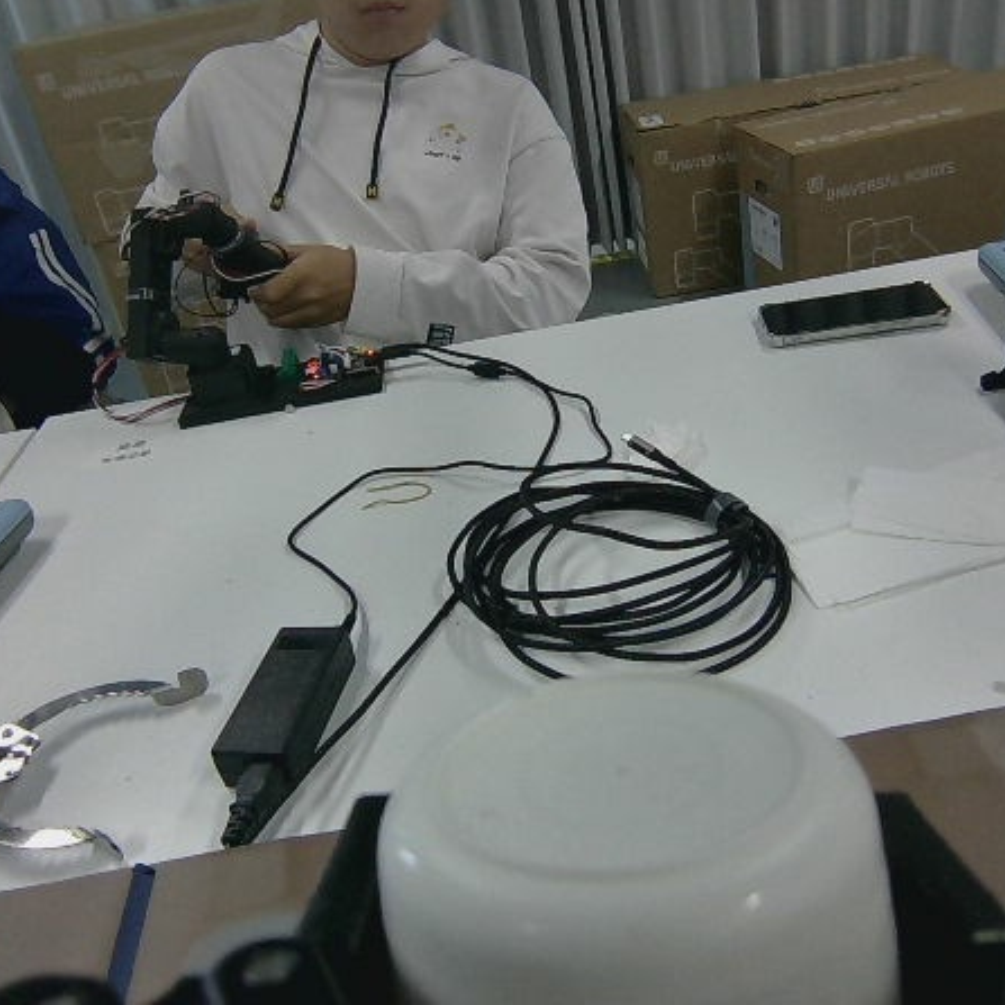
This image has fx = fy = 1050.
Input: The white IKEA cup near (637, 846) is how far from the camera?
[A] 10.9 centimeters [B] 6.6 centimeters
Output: A
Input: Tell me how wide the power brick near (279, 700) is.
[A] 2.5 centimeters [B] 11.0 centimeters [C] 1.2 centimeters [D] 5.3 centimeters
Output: D
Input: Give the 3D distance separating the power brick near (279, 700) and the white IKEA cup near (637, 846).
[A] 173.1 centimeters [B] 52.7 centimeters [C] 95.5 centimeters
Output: B
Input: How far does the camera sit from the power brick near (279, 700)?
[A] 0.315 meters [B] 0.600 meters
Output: B
